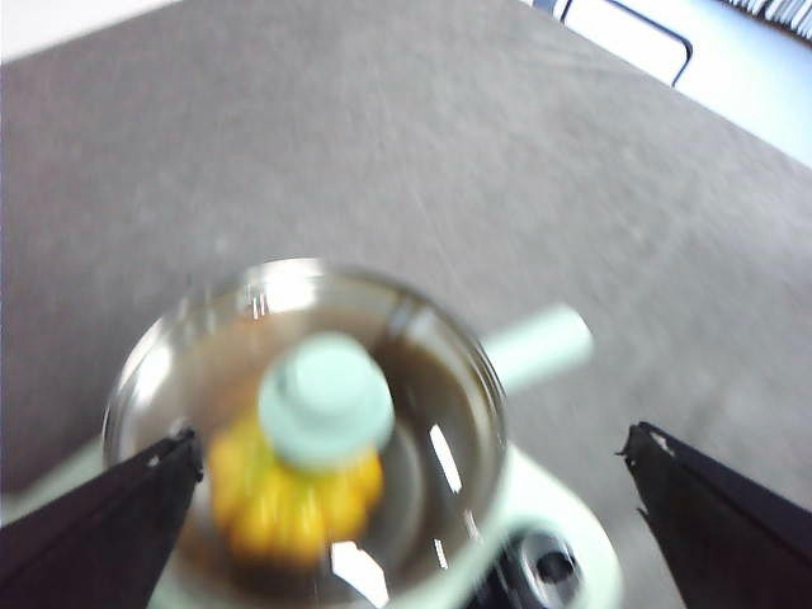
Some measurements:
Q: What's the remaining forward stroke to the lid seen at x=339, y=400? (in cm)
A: 6.7
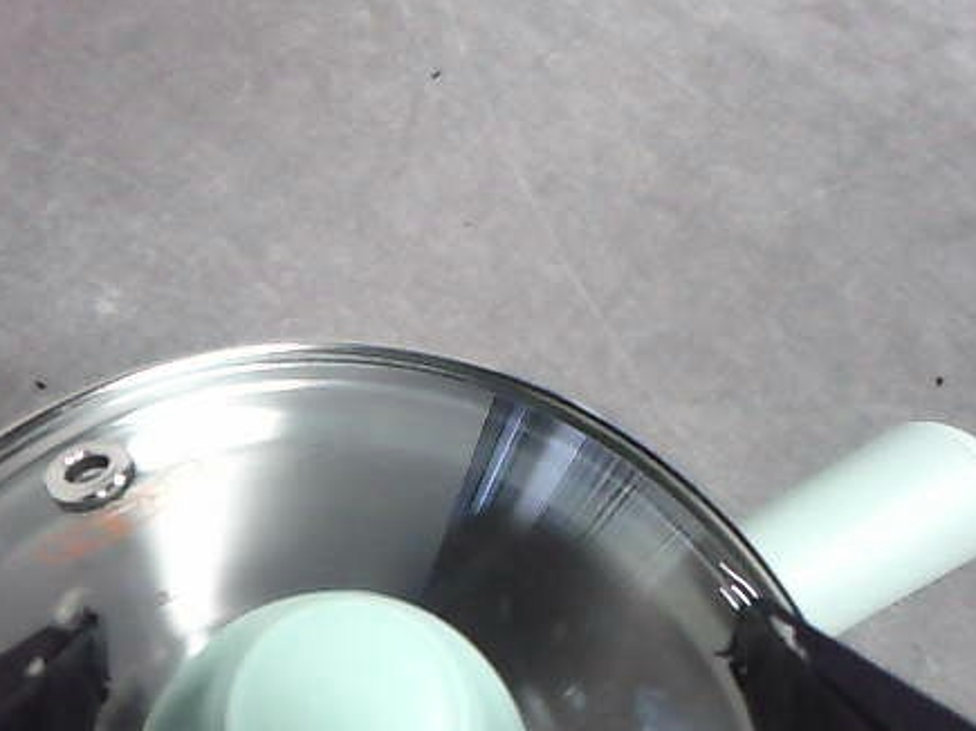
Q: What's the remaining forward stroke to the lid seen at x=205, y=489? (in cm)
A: 4.2
